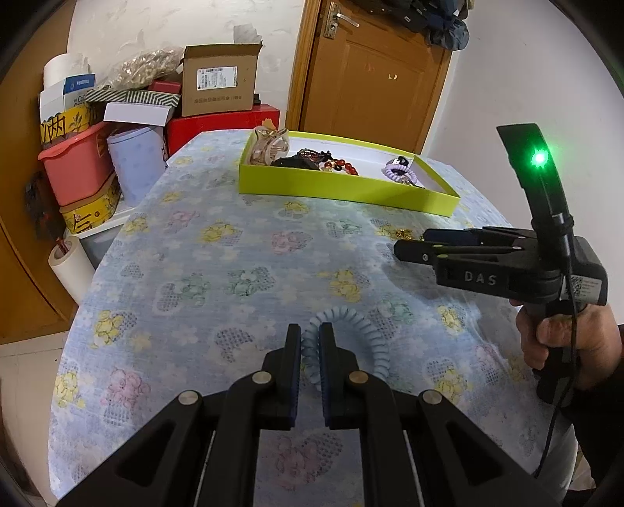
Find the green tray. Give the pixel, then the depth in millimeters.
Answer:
[343, 191], 250 millimeters

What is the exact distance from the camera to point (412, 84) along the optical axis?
0.913 m

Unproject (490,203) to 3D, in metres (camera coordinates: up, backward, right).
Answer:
(0.135, -0.385, 0.383)

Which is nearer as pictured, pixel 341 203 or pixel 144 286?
pixel 144 286

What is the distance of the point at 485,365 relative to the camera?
136 mm

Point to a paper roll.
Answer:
(70, 265)

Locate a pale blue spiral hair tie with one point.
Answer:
[365, 335]

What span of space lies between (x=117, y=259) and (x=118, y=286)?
0.031 meters

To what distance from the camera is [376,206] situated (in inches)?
10.40

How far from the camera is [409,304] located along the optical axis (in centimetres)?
16.9

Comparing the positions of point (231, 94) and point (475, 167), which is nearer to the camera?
point (231, 94)

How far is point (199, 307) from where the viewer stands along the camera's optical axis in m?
0.141

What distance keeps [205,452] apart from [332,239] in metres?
0.183

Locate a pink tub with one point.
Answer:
[74,164]

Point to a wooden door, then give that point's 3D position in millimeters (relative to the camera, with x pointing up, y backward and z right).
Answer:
(371,70), at (907, -799, 289)

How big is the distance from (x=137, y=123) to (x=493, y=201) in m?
1.627

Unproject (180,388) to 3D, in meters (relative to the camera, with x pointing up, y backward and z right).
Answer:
(-0.065, -0.104, -0.069)

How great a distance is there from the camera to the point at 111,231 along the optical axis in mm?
592

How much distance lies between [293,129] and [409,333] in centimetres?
103.6

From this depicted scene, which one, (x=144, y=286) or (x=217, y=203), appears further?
(x=217, y=203)

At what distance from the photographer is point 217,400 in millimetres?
70

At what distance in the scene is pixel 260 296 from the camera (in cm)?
15.6
